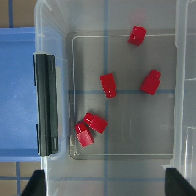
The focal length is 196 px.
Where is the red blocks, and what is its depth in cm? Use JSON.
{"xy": [108, 85], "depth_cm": 46.7}
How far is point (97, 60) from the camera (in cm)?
49.8
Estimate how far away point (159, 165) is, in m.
0.518
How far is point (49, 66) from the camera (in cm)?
33.9
